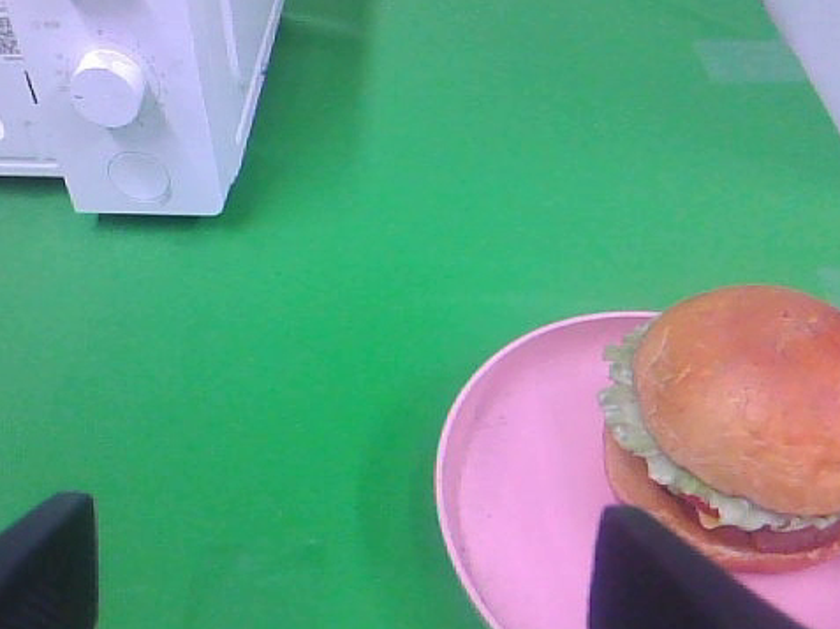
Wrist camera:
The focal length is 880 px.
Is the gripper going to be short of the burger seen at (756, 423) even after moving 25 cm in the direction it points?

no

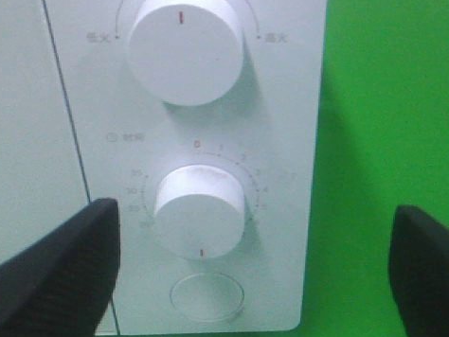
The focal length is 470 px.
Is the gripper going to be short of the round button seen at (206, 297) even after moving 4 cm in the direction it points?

yes

